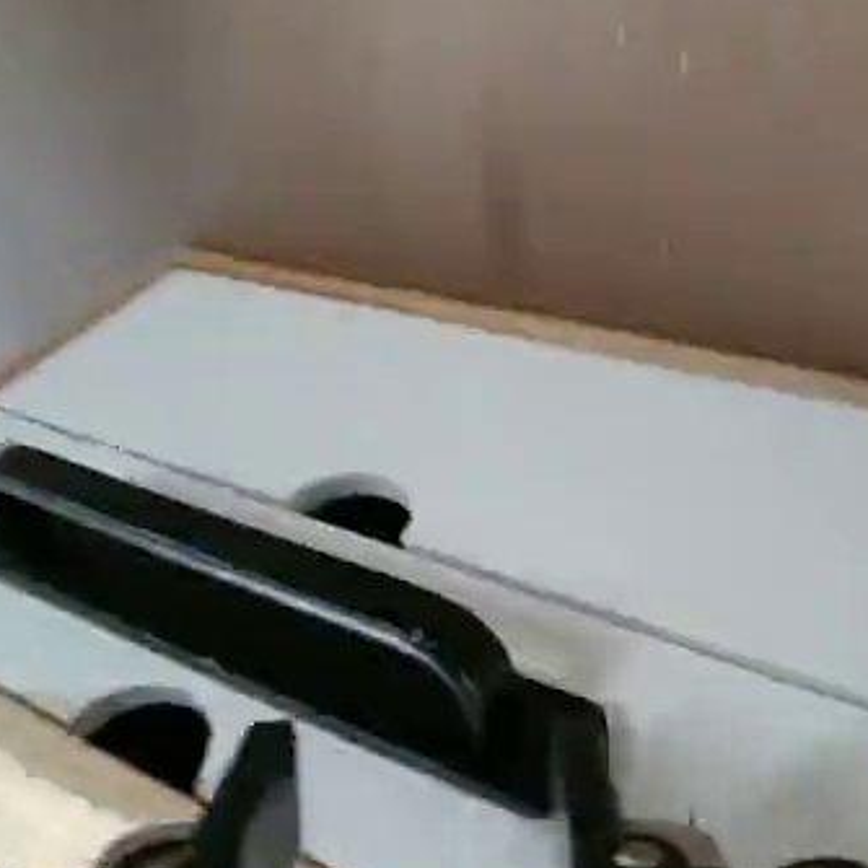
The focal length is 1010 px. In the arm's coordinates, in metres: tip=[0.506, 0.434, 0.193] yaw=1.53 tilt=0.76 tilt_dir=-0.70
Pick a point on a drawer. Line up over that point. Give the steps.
Drawer: at (807, 540)
Going straight down, the gripper lands at: (795, 227)
Offset right in the picture ≈ 0.033 m
Offset up in the picture ≈ -0.044 m
Picture right, in the arm's axes = (cos(yaw), sin(yaw)) = (cos(1.53), sin(1.53)) = (0.041, 0.999)
Picture up, in the arm's axes = (-sin(yaw), cos(yaw)) = (-0.999, 0.041)
Move = offset right × picture right + offset up × picture up = 0.033 × (0.041, 0.999) + (-0.044) × (-0.999, 0.041) = (0.045, 0.031) m
Goal = tip + move = (0.506, 0.434) + (0.045, 0.031) = (0.551, 0.465) m
Distance to move = √(0.045² + 0.031²) = 0.055 m
Lined up before the move (within 0.02 m)? 0.055 ≥ 0.02, so no
